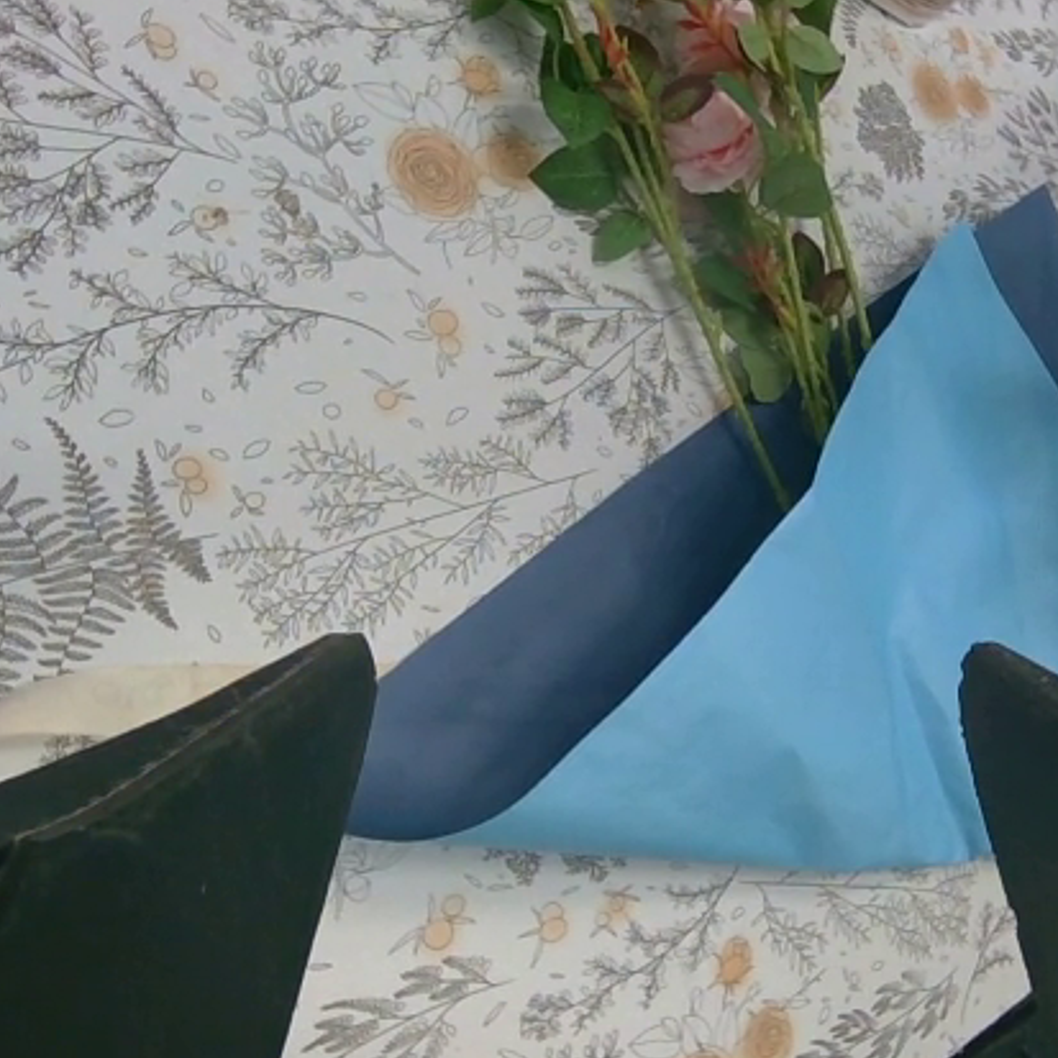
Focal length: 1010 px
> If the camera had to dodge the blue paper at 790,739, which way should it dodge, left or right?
left
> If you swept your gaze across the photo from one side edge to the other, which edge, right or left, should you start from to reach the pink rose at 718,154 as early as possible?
right
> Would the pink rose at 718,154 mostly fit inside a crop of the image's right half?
yes
